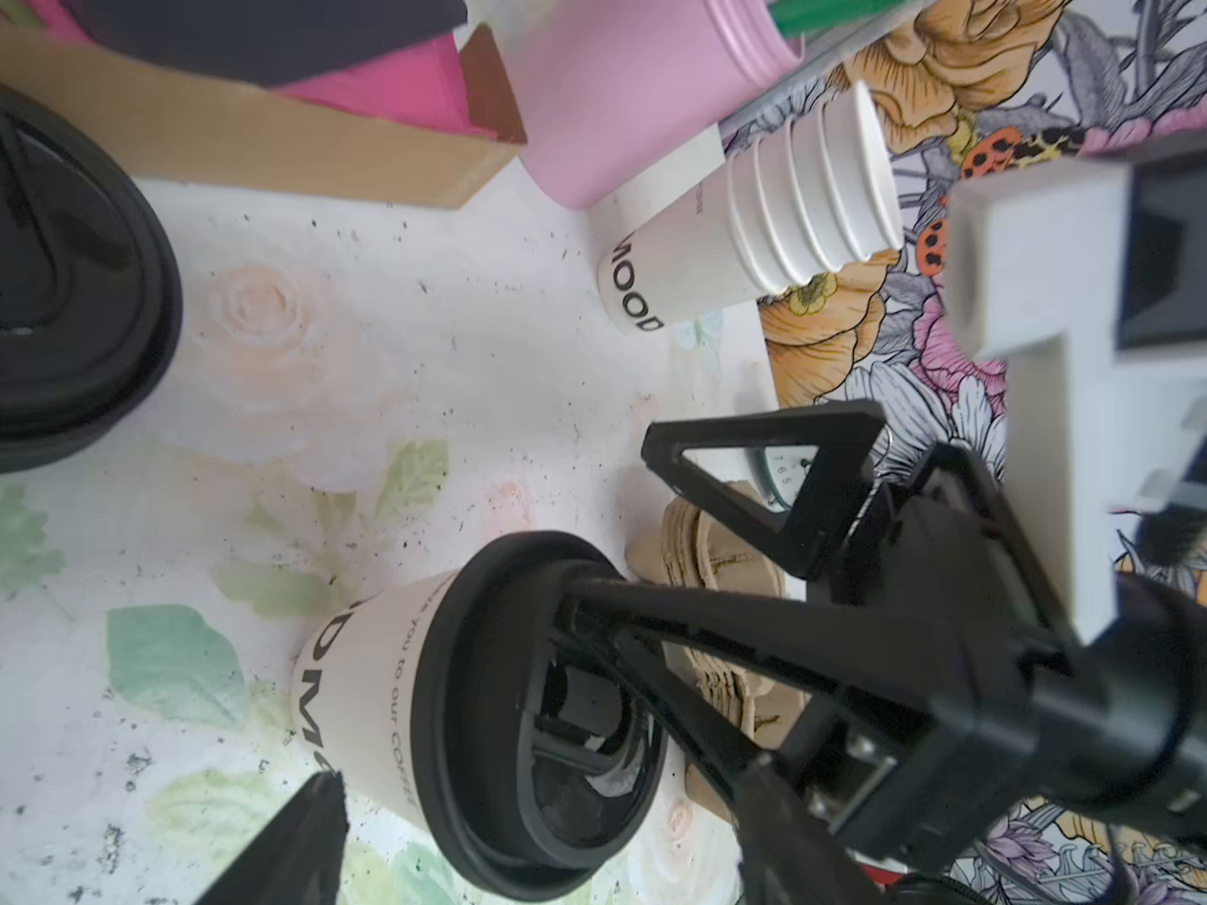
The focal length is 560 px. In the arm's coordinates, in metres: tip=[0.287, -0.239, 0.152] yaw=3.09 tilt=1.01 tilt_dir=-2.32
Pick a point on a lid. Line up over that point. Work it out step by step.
Lid: pixel (540, 783)
Where the gripper would land: (401, 764)
Error right in the picture ~ 0.026 m
Error up in the picture ~ -0.005 m
Picture right, in the arm's axes = (cos(yaw), sin(yaw)) = (cos(3.09), sin(3.09)) = (-0.999, 0.052)
Picture up, in the arm's axes = (-sin(yaw), cos(yaw)) = (-0.052, -0.999)
Move = error right * picture right + error up * picture up = 0.026 * (-0.999, 0.052) + (-0.005) * (-0.052, -0.999) = (-0.026, 0.006) m
Goal = tip + move = (0.287, -0.239) + (-0.026, 0.006) = (0.261, -0.233) m
Length of the move = sqrt((-0.026)**2 + 0.006**2) = 0.027 m
Already lined up (within 0.02 m)? 0.027 >= 0.02, so no
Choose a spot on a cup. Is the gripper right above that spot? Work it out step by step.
Cup: pixel (796, 211)
Where the gripper would land: (401, 764)
Error right in the picture ~ 0.217 m
Error up in the picture ~ 0.240 m
Picture right, in the arm's axes = (cos(yaw), sin(yaw)) = (cos(3.09), sin(3.09)) = (-0.999, 0.052)
Picture up, in the arm's axes = (-sin(yaw), cos(yaw)) = (-0.052, -0.999)
Move = error right * picture right + error up * picture up = 0.217 * (-0.999, 0.052) + 0.240 * (-0.052, -0.999) = (-0.229, -0.228) m
Goal = tip + move = (0.287, -0.239) + (-0.229, -0.228) = (0.058, -0.467) m
Length of the move = sqrt((-0.229)**2 + (-0.228)**2) = 0.323 m
Lined up (within 0.02 m)? 0.323 >= 0.02, so no
